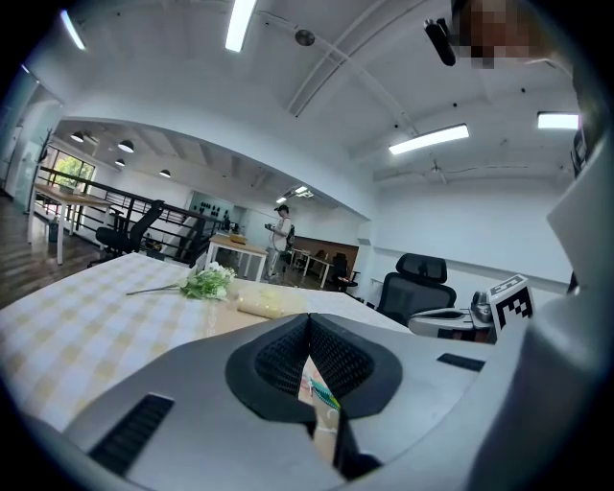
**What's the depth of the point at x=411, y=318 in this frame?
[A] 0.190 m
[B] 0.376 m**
A

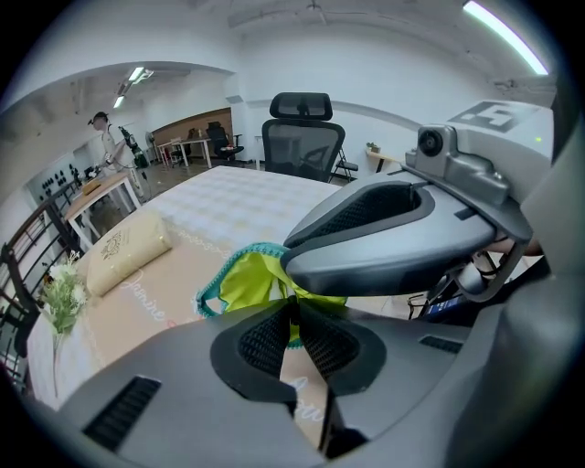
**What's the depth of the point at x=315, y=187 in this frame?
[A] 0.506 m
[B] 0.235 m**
A

